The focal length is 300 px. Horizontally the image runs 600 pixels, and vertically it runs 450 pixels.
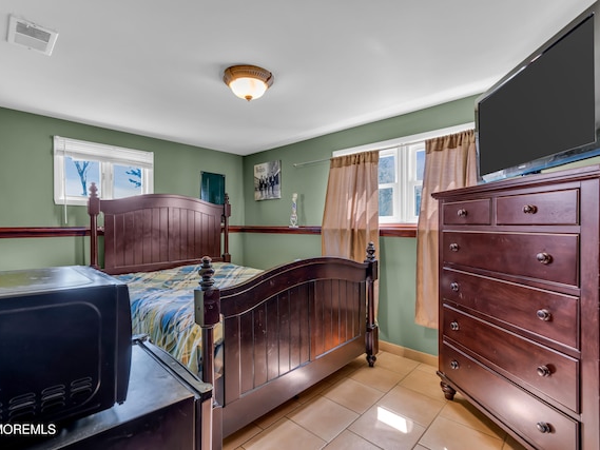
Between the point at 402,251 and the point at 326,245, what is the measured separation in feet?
2.68

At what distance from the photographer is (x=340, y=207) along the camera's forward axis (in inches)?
127

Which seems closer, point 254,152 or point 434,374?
point 434,374

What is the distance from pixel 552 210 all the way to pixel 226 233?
3.41 metres

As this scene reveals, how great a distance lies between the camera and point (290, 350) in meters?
1.93

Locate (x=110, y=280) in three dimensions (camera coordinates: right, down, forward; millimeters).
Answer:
(-442, 130, 687)

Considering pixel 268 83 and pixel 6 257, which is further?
pixel 6 257

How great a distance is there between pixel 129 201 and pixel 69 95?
112cm

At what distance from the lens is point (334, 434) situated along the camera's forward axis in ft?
5.72

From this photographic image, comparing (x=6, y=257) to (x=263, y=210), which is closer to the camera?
(x=6, y=257)

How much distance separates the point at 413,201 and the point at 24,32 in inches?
120

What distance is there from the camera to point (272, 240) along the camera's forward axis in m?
4.13

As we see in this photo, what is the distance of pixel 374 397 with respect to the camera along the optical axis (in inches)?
84.2

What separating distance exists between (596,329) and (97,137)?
13.3 feet

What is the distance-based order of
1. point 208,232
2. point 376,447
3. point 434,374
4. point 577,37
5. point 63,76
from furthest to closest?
point 208,232
point 434,374
point 63,76
point 376,447
point 577,37

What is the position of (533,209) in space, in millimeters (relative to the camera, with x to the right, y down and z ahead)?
(1061, -72, 1430)

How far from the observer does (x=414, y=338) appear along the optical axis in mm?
2794

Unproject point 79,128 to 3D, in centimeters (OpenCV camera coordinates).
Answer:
(-229, -101, 305)

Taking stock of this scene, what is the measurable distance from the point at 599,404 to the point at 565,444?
27 cm

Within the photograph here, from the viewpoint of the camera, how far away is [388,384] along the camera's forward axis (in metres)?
2.33

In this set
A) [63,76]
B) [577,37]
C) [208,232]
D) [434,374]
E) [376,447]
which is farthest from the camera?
[208,232]

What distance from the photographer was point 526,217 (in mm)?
1468

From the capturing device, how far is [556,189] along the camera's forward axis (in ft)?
4.38
